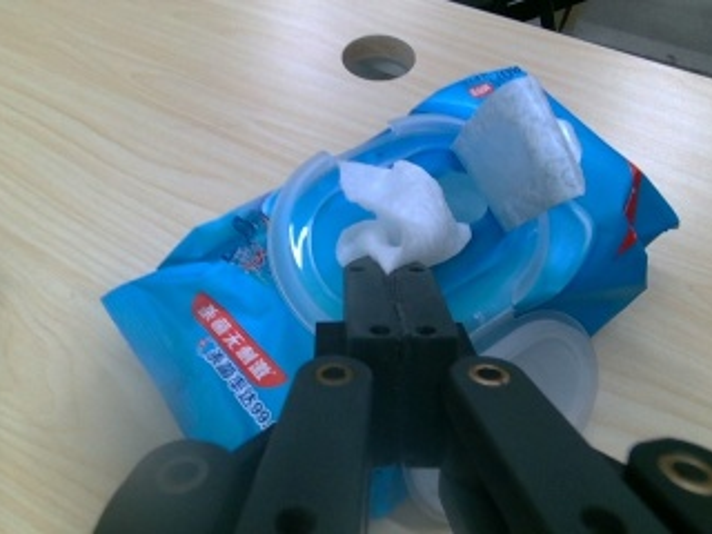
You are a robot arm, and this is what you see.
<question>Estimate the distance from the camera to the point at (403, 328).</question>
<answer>85 millimeters</answer>
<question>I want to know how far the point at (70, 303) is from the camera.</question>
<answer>229 millimeters</answer>
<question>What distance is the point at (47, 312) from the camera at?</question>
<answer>227 millimeters</answer>
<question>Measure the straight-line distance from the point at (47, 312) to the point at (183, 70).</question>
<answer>182 millimeters</answer>
